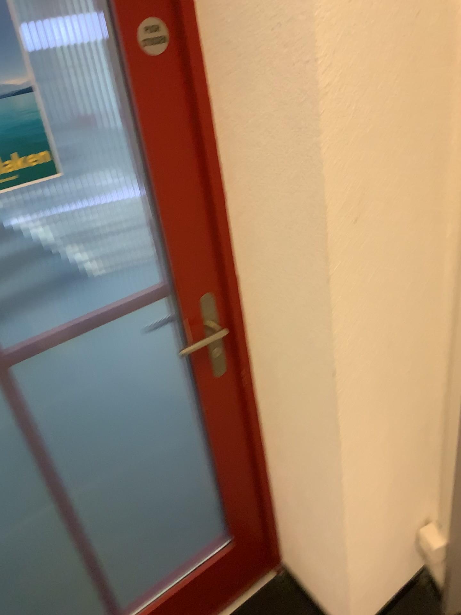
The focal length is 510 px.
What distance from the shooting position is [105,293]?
150 centimetres

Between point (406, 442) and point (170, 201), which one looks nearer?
point (170, 201)

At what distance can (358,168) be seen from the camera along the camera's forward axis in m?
0.83

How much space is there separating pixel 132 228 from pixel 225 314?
1075 mm

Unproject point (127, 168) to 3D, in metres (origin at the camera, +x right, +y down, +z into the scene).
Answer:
(-0.28, -0.36, 1.39)

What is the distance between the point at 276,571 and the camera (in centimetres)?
165

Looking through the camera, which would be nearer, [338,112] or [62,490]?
[338,112]

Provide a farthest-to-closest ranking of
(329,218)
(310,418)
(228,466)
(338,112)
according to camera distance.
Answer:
(228,466) > (310,418) > (329,218) > (338,112)

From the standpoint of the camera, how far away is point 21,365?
102 centimetres

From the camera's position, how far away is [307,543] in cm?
141

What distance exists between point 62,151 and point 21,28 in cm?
20

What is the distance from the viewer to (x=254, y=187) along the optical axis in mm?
958

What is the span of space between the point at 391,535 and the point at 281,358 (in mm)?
665

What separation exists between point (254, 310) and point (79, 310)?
0.51 meters

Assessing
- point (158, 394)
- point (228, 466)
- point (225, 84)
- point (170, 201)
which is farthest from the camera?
point (228, 466)

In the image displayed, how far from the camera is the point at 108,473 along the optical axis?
121 cm

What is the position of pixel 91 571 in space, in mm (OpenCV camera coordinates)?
(-342, 670, 1262)

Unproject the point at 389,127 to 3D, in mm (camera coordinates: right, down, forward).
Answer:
(265, -288, 848)

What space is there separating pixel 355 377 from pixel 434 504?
2.19ft

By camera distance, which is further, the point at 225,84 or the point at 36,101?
the point at 225,84

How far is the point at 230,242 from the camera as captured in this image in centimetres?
111

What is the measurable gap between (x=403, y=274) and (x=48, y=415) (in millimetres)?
795

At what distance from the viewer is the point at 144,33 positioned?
89 cm
